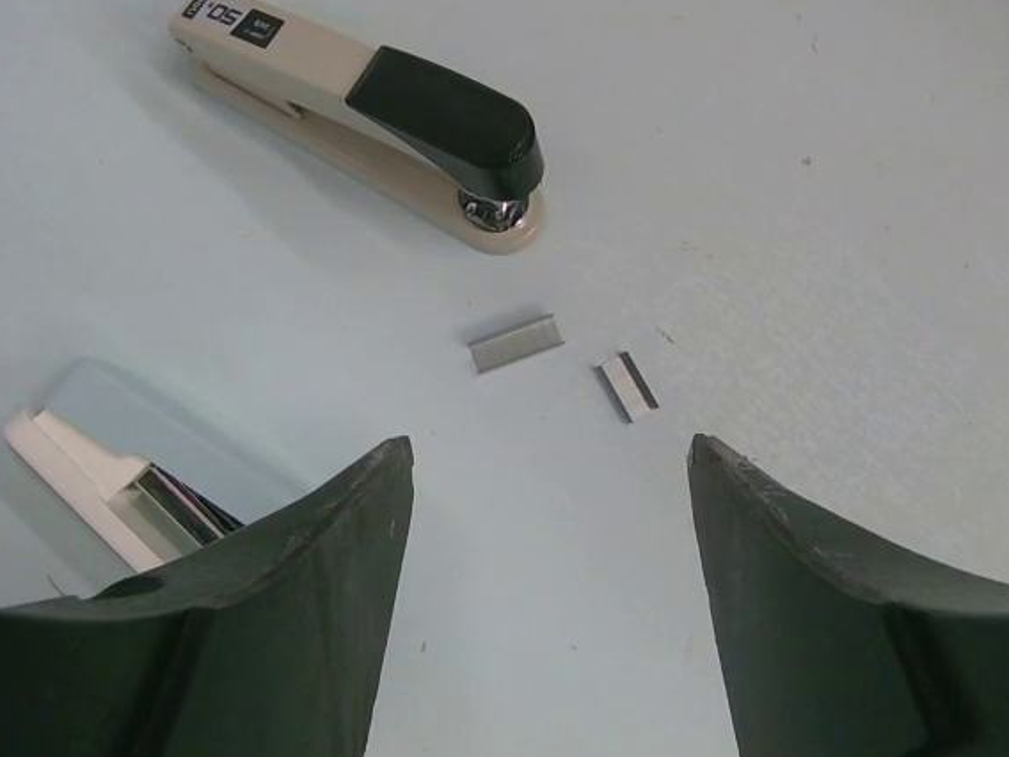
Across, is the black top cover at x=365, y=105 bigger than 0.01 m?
Yes
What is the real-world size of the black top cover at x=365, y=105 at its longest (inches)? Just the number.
2.7
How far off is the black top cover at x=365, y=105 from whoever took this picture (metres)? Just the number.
0.230
